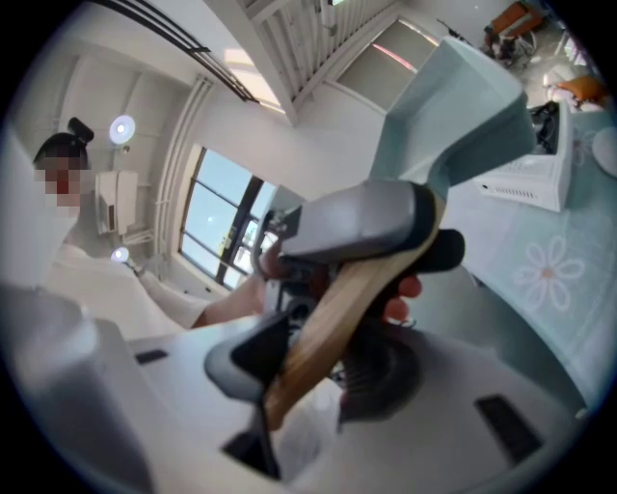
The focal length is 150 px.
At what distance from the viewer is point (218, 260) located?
3944 mm

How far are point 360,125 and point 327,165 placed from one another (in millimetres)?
997

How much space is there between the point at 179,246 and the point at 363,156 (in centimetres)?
605.5

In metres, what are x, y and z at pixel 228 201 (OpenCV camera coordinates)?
(-2.141, -1.053, 3.317)

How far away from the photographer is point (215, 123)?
2370mm

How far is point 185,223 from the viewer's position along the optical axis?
3.699 meters

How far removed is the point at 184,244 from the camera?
3964 millimetres

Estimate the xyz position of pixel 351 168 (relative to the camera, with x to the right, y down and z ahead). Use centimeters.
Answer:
(71.8, -138.9, 249.8)

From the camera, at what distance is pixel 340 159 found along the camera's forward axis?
246.5 centimetres

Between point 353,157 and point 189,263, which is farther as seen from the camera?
point 189,263

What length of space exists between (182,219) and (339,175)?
4.795m

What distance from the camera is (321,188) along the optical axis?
269.7 cm

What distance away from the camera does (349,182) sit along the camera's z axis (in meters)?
2.594

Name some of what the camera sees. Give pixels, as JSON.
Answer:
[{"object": "pan", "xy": [453, 105]}]

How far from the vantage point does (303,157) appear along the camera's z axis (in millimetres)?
2527

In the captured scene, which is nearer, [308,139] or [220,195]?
[308,139]

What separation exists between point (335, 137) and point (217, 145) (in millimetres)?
2579
